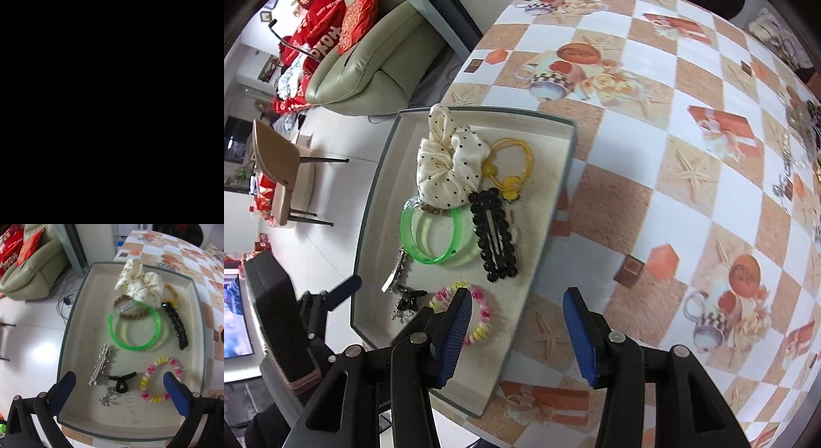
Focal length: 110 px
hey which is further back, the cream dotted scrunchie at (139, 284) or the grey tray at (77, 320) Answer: grey tray
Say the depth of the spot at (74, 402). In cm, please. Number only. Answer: 13.9
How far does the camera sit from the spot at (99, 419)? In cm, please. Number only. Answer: 12.9
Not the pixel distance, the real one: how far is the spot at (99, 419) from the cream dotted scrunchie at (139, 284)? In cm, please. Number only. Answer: 21.0
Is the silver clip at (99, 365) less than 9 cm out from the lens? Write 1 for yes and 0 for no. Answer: 0
